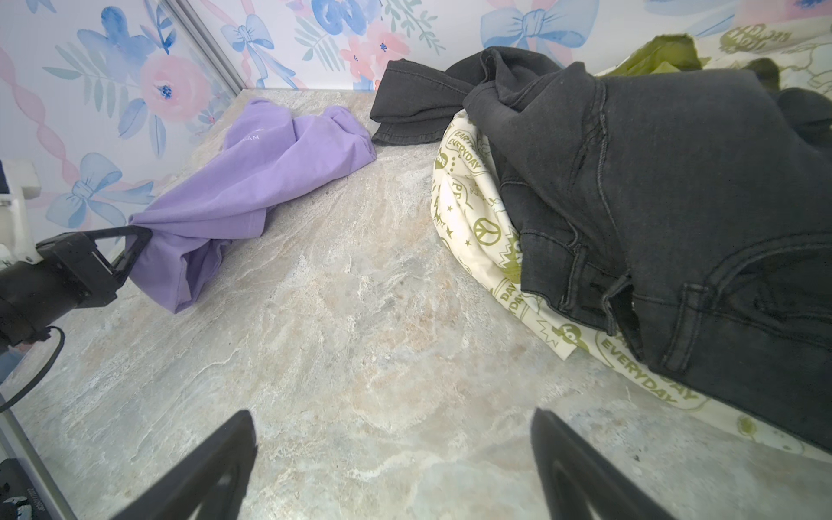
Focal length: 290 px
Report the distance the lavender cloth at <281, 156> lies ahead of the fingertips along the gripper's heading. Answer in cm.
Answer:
approx. 41.4 cm
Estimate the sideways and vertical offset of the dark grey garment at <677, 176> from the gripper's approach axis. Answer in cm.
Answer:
right by 20.0 cm, up by 4.4 cm
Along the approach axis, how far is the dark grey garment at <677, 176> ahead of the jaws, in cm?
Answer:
approx. 14.2 cm
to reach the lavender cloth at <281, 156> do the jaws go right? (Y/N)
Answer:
N
